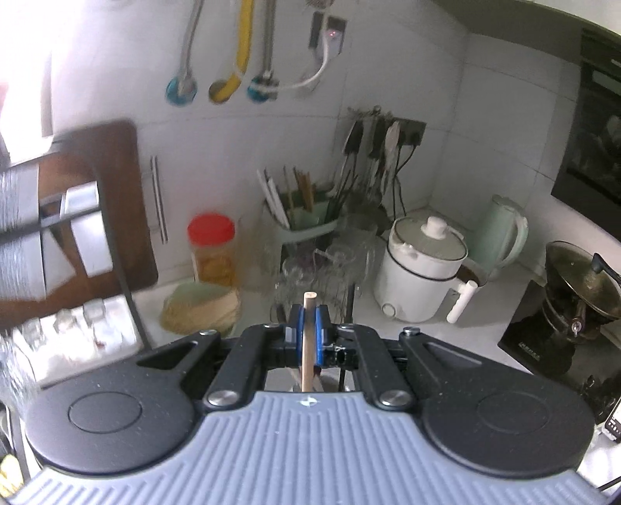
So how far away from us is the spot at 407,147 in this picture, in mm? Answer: about 898 millimetres
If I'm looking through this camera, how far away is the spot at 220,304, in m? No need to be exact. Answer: about 0.48 metres
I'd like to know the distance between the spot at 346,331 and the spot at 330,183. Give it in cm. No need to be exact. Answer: about 64 centimetres
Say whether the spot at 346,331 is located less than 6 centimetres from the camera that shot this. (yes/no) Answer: no
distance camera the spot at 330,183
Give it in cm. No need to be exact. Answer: about 72 centimetres
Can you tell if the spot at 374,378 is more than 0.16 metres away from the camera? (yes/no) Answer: no
